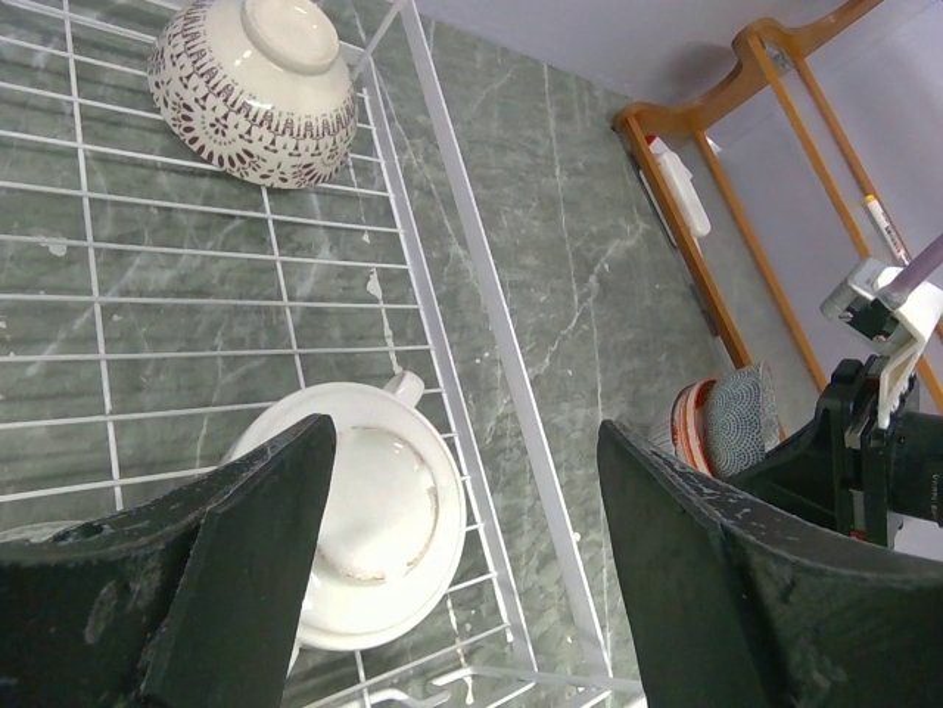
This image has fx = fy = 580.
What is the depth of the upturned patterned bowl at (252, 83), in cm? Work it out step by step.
Real size ≈ 10.3 cm
Edge pixels: (148, 73), (355, 103)
Size in the image = √((355 - 148)² + (103 - 73)²) = 209 px
Depth = focal length × real size / size in the image = 580 × 10.3 / 209 = 28.6 cm
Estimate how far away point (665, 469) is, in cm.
10.6
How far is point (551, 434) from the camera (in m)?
0.438
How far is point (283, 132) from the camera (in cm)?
29.2
